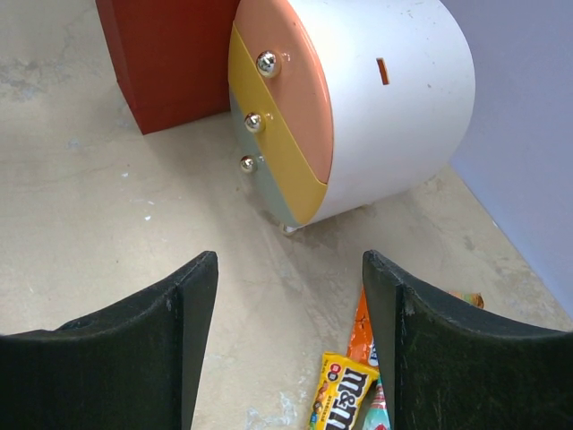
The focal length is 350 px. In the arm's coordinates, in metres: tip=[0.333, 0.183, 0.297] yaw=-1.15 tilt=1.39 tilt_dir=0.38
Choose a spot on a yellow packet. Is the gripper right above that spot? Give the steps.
Yellow packet: pixel (345, 382)
Going straight down, the gripper lands at: (241, 350)
Offset right in the picture ≈ 0.111 m
Offset up in the picture ≈ -0.034 m
Picture right, in the arm's axes = (cos(yaw), sin(yaw)) = (cos(-1.15), sin(-1.15)) = (0.408, -0.913)
Picture up, in the arm's axes = (-sin(yaw), cos(yaw)) = (0.913, 0.408)
Move = offset right × picture right + offset up × picture up = 0.111 × (0.408, -0.913) + (-0.034) × (0.913, 0.408) = (0.014, -0.115) m
Target = tip + move = (0.333, 0.183) + (0.014, -0.115) = (0.347, 0.068) m
Distance to move = √(0.014² + (-0.115)²) = 0.116 m
Lined up (within 0.02 m)? 0.116 ≥ 0.02, so no
